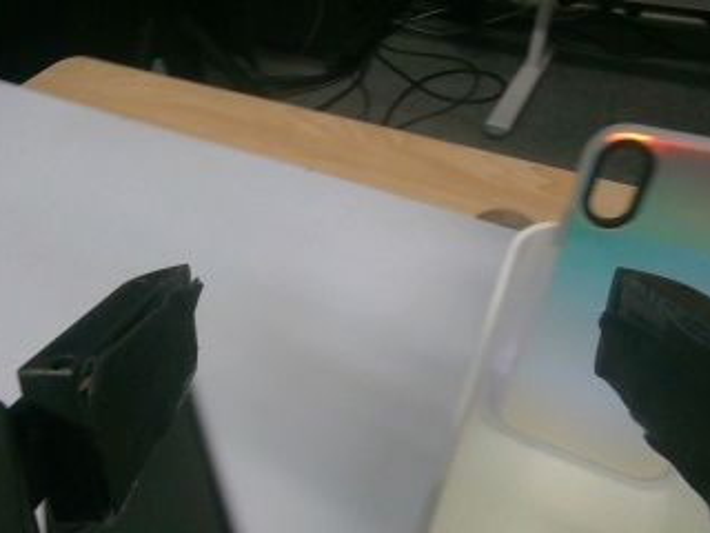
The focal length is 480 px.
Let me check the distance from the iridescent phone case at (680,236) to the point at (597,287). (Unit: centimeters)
The direct distance between the iridescent phone case at (680,236) and the point at (597,287) works out to 3.3 cm.

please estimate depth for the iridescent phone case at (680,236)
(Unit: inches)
The z-distance from the camera to the iridescent phone case at (680,236) is 6.6 in.

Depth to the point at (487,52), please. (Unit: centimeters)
The camera is separated from the point at (487,52) by 166.7 cm.

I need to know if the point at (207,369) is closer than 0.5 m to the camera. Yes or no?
yes

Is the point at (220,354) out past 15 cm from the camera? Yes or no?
yes

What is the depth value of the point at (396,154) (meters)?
The estimated depth of the point at (396,154) from the camera is 0.412 m.

